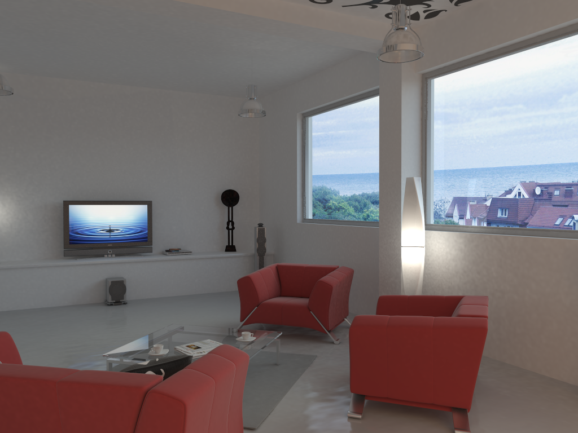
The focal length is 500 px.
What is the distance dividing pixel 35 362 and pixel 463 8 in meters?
5.47

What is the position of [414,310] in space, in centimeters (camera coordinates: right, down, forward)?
(107, 81, 427)

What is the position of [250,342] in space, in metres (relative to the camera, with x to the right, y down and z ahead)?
(-0.33, 1.10, 4.35)

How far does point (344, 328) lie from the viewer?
604 centimetres

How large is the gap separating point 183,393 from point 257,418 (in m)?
1.54

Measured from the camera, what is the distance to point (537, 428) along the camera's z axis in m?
3.32

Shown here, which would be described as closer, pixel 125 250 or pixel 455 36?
pixel 455 36

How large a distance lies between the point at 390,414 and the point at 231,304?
430 cm

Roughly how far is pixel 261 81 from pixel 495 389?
5.84 meters

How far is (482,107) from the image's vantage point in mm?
5067

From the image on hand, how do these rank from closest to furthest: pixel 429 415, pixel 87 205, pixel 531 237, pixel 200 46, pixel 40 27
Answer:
pixel 429 415, pixel 531 237, pixel 40 27, pixel 200 46, pixel 87 205

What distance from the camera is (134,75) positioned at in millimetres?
7755

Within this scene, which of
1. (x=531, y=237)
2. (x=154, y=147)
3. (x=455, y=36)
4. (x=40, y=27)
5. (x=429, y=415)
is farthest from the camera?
(x=154, y=147)

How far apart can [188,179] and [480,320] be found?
21.4 feet

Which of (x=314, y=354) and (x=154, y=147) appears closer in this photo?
(x=314, y=354)

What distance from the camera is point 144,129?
8.54 metres

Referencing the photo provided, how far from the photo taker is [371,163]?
6694 mm

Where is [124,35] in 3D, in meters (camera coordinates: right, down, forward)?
(-1.95, -2.14, 5.93)

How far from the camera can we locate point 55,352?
508 cm

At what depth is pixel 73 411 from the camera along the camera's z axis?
2.14m

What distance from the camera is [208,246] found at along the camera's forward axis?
9.11 meters

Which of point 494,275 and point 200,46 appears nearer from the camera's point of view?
point 494,275

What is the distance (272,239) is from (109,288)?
2.96m
